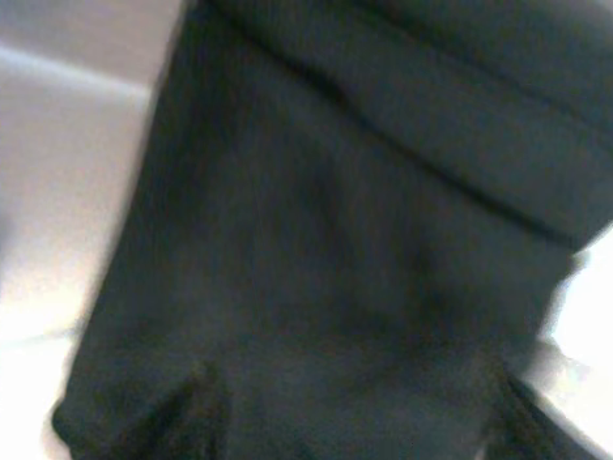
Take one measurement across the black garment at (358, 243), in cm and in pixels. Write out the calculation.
Real size ~ 17.2 cm
Edge pixels: (141, 173), (545, 305)
Apparent size = sqrt((545 - 141)**2 + (305 - 173)**2) = 425 px
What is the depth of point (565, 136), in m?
0.140
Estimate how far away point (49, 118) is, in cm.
19.7
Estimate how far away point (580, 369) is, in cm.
15.7
